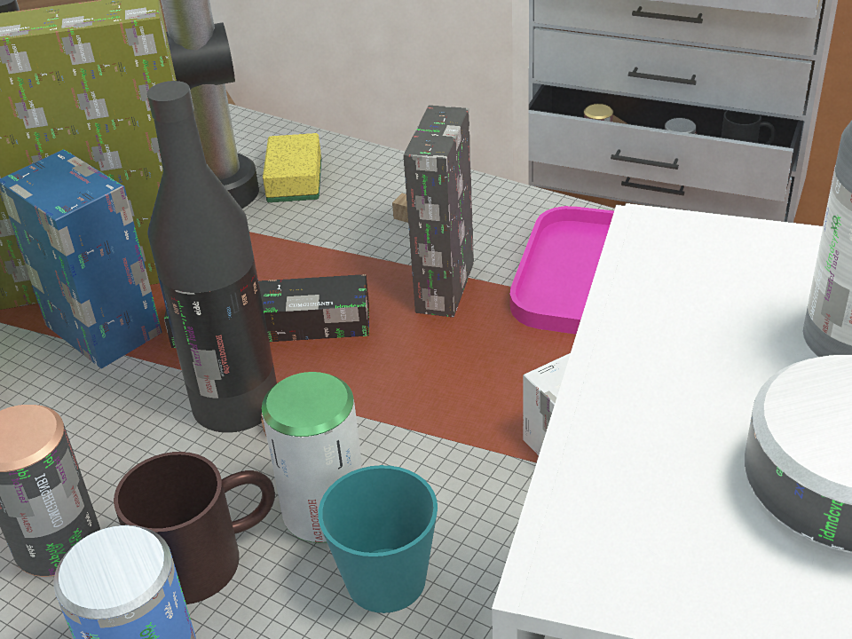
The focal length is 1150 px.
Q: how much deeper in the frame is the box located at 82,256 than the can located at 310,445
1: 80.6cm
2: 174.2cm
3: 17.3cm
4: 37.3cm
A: 3
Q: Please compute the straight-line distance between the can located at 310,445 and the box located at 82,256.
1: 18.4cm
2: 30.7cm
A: 2
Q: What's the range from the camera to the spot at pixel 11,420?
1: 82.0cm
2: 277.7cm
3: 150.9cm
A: 1
